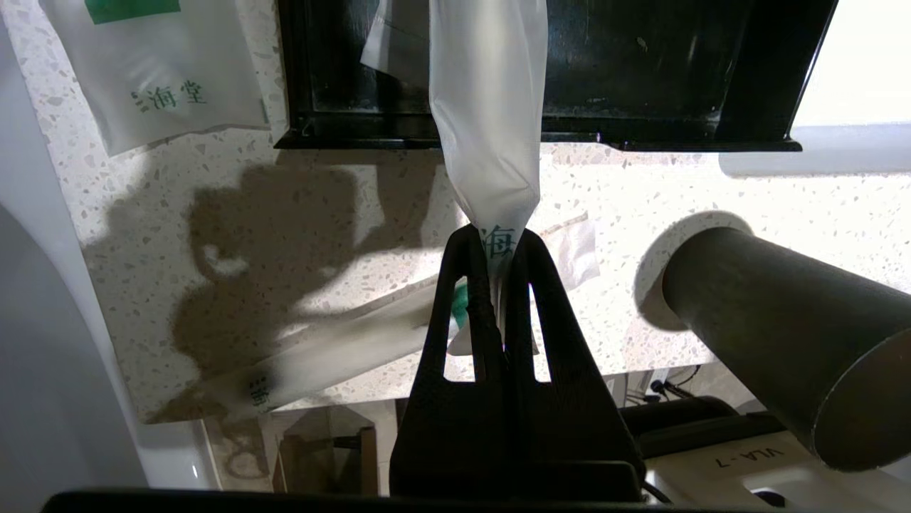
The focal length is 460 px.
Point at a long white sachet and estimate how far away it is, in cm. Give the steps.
Pixel: (488, 121)
Edge pixels: (441, 144), (539, 144)
Apparent size = 539 - 441 = 98 px
True size ≈ 2.5 cm
Depth = focal length × true size / apparent size = 460 × 2.5 / 98 = 11.7 cm
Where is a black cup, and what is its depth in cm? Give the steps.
Pixel: (783, 335)
Edge pixels: (769, 409), (824, 262)
Apparent size = √((824 - 769)² + (409 - 262)²) = 157 px
True size ≈ 7.1 cm
Depth = focal length × true size / apparent size = 460 × 7.1 / 157 = 20.8 cm
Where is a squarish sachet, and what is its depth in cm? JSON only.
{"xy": [157, 72], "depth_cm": 16.9}
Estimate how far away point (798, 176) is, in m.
0.264
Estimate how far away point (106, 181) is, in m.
0.197
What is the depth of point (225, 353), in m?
0.241
